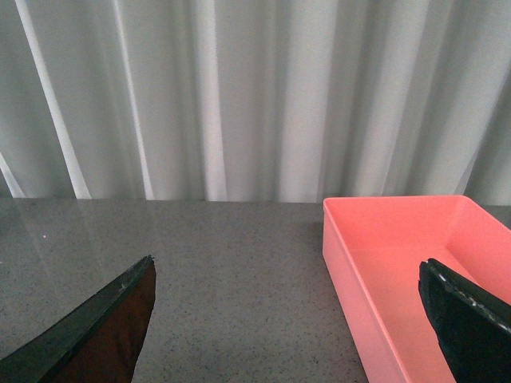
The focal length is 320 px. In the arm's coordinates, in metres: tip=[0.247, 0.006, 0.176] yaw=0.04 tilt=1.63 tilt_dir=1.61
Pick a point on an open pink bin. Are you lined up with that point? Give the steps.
Open pink bin: at (343, 271)
Where the gripper would land if lowered straight down: below the image
Error right in the image ≈ 0.104 m
Error up in the image ≈ 0.248 m
Image right, in the arm's axes = (cos(yaw), sin(yaw)) = (cos(0.04), sin(0.04)) = (0.999, 0.040)
Image up, in the arm's axes = (-sin(yaw), cos(yaw)) = (-0.040, 0.999)
Move = error right × image right + error up × image up = 0.104 × (0.999, 0.040) + 0.248 × (-0.040, 0.999) = (0.094, 0.252) m
Target = tip + move = (0.247, 0.006) + (0.094, 0.252) = (0.341, 0.258) m
Distance to move = √(0.094² + 0.252²) = 0.269 m
Lined up (within 0.02 m)? 0.269 ≥ 0.02, so no
